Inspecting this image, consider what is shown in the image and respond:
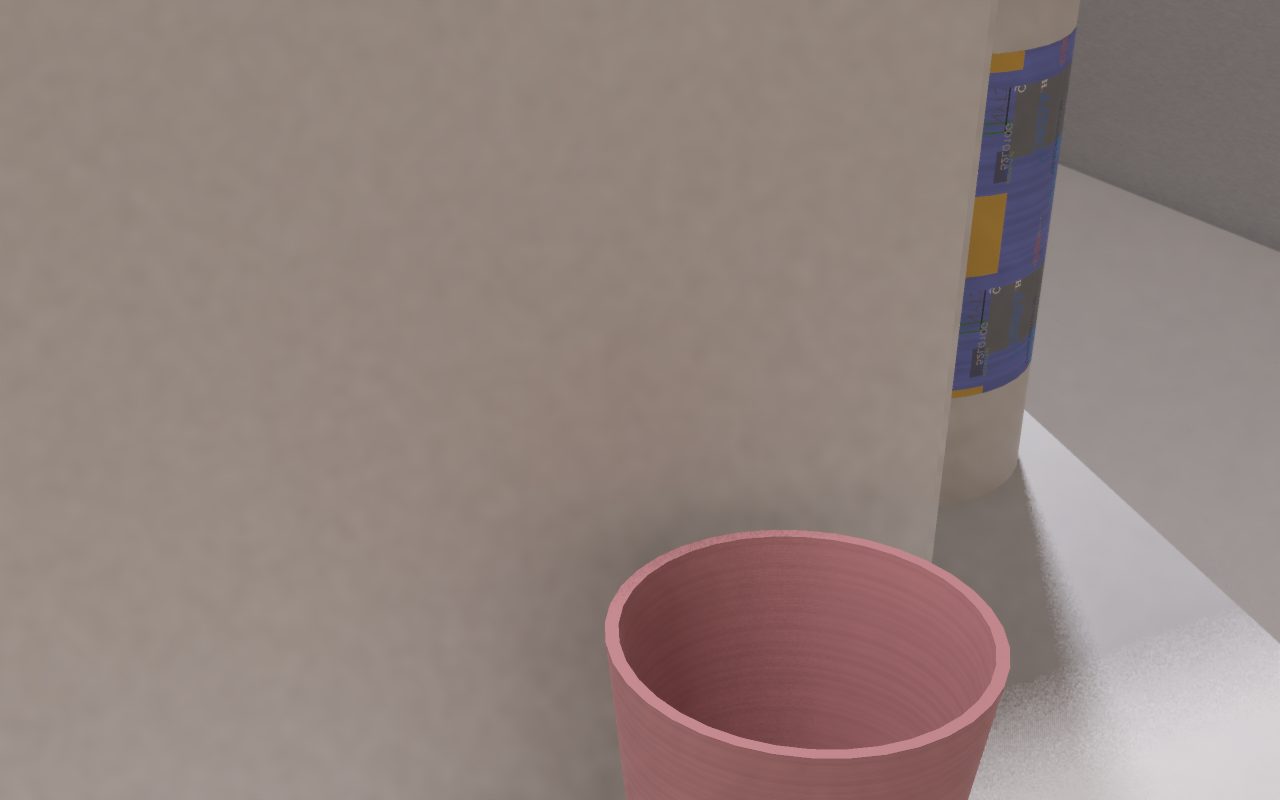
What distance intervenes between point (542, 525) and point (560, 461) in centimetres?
1.7

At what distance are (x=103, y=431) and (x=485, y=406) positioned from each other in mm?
87

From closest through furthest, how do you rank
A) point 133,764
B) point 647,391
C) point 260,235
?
point 260,235
point 133,764
point 647,391

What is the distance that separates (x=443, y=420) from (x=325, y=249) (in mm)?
53

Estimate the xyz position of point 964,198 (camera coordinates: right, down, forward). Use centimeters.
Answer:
(8.0, -4.9, 53.6)

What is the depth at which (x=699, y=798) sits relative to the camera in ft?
1.50

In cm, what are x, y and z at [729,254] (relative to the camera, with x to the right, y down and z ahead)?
(2.1, -3.4, 50.5)

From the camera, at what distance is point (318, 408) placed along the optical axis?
18.28 inches

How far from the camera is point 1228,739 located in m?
0.61

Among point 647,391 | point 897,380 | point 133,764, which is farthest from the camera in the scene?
point 897,380

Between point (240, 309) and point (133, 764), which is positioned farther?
point (133, 764)

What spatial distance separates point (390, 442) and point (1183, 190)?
3.04m

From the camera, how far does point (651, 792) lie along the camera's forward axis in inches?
18.47

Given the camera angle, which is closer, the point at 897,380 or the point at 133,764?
the point at 133,764

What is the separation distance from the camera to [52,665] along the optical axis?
457 millimetres

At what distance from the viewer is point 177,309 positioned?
0.44 metres

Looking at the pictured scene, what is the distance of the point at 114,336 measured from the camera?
17.01 inches

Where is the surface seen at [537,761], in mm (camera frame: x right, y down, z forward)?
(-25, 90, 542)

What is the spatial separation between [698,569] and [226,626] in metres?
0.11

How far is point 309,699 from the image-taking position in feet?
1.63

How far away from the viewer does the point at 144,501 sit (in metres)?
0.45

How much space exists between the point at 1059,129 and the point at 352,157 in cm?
30.7
